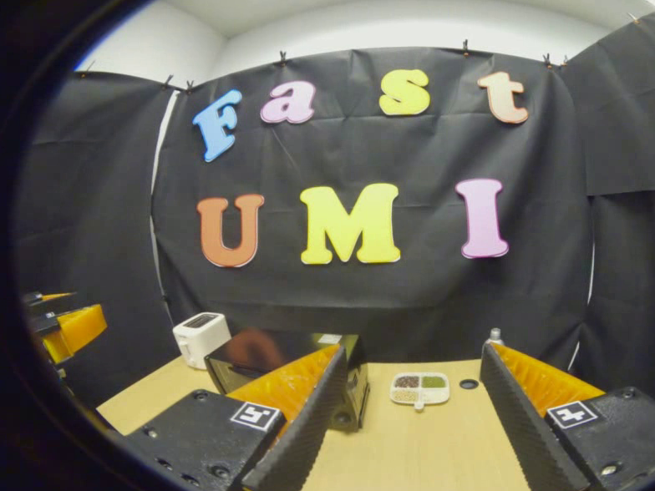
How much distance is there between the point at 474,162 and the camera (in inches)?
29.41

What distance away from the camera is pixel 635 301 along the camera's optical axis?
13.83 inches

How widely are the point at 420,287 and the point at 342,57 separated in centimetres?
111.2

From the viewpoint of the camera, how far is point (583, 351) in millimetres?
563

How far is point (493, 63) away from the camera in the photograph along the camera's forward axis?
690 millimetres

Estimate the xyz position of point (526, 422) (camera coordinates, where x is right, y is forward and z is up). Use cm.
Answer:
(6.3, 5.6, -7.5)

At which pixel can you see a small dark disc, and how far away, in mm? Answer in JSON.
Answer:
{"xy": [468, 384], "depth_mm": 573}

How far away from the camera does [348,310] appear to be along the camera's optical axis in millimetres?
886

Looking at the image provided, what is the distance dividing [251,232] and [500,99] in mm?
1081

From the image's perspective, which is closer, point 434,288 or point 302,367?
point 302,367

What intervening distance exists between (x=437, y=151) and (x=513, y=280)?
1.828 feet

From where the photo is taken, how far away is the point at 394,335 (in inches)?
33.18

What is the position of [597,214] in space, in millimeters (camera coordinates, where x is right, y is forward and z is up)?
(876, 543, 127)

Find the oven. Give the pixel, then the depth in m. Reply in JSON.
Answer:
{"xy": [274, 356], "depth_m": 0.552}

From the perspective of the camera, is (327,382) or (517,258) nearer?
(327,382)

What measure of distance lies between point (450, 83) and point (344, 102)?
16.25 inches

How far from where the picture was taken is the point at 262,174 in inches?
38.17

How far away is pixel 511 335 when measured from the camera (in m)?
0.712
